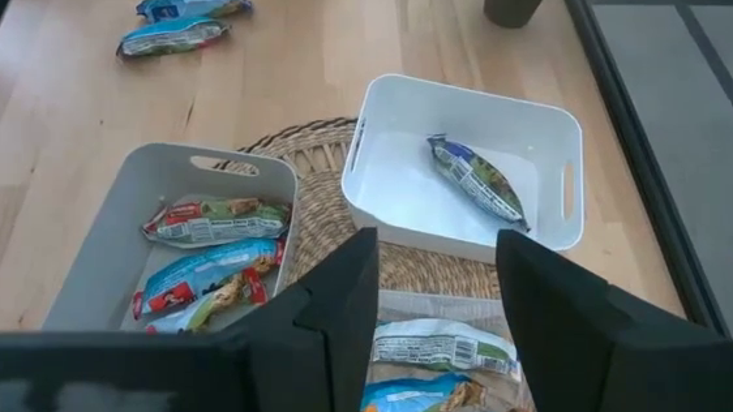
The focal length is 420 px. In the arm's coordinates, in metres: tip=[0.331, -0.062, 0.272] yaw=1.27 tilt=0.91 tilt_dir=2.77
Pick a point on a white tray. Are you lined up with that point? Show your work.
White tray: at (519, 132)
Where the gripper would land, going straight down: (381, 383)
Offset right in the image: about 0.130 m
Offset up in the image: about 0.222 m
Image right, in the arm's axes = (cos(yaw), sin(yaw)) = (cos(1.27), sin(1.27)) = (0.296, 0.955)
Image up, in the arm's axes = (-sin(yaw), cos(yaw)) = (-0.955, 0.296)
Move = offset right * image right + offset up * image up = 0.130 * (0.296, 0.955) + 0.222 * (-0.955, 0.296) = (-0.174, 0.190) m
Target = tip + move = (0.331, -0.062) + (-0.174, 0.190) = (0.157, 0.128) m
Distance to move = sqrt((-0.174)^2 + 0.190^2) = 0.258 m
Lined up (within 0.02 m)? 0.258 >= 0.02, so no
